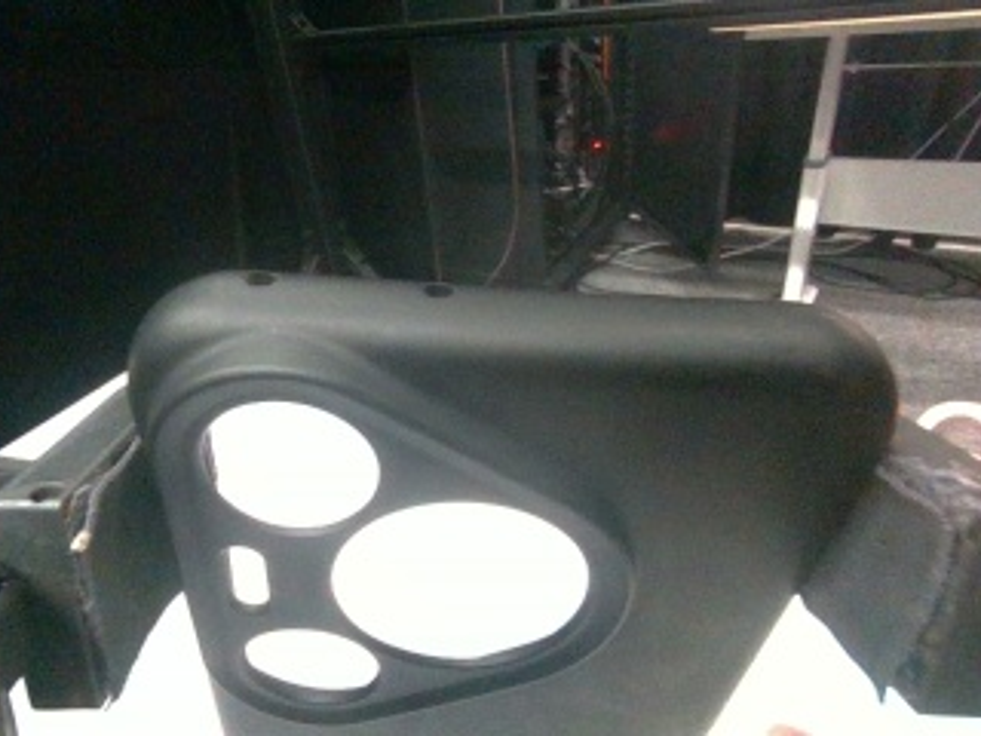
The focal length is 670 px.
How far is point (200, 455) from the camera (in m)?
0.071
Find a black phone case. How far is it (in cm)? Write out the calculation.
Location: (495, 522)
Edge pixels: (167, 504), (853, 504)
Span in the image = 853 − 167 = 686 px
Actual span ≈ 7.7 cm
Distance = focal length × actual span / span in the image = 670 × 7.7 / 686 = 7.5 cm
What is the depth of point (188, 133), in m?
1.319
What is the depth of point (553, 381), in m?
0.067
